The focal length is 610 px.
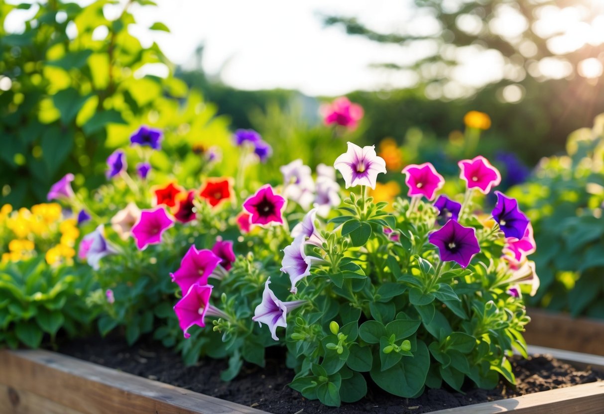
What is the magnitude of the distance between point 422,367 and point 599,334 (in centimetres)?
153

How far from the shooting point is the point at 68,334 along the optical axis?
2.75 meters

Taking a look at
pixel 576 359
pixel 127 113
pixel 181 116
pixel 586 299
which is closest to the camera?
pixel 576 359

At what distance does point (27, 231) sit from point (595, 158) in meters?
3.26

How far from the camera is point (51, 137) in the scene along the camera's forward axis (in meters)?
3.52

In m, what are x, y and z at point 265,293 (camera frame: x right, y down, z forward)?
(-0.10, 0.23, 1.59)

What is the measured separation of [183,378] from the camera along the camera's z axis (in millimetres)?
2094

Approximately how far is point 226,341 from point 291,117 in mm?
4623

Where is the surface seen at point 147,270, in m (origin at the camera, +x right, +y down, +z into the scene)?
(-0.60, 0.25, 2.36)

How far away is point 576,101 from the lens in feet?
40.0

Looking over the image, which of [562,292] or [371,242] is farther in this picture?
[562,292]

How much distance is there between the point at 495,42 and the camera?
14.8m

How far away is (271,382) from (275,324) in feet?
1.55

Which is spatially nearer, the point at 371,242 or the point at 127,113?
the point at 371,242

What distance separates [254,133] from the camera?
319 centimetres

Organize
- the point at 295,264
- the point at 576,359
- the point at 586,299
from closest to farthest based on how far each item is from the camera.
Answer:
the point at 295,264 < the point at 576,359 < the point at 586,299

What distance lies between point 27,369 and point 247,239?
980 millimetres

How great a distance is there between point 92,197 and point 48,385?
1575mm

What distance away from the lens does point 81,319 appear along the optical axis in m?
2.60

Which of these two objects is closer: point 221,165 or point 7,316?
point 7,316

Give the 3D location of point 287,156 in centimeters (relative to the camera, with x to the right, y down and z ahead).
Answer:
(-12, -42, 508)

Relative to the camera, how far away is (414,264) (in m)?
1.75

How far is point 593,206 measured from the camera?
3.18 metres
